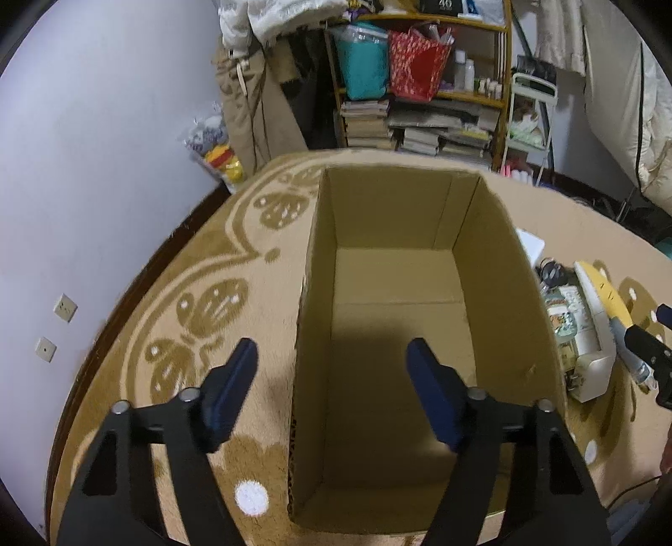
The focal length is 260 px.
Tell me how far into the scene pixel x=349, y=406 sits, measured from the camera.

19.6 centimetres

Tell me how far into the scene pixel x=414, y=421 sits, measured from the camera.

18.1 centimetres

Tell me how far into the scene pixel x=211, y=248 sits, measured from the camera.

36.6 centimetres

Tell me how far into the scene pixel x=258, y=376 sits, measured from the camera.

23.3 centimetres

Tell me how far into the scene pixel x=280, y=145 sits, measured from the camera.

99.8 centimetres

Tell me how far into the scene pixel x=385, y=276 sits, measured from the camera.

26.6 centimetres

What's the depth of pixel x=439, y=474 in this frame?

15.1 centimetres

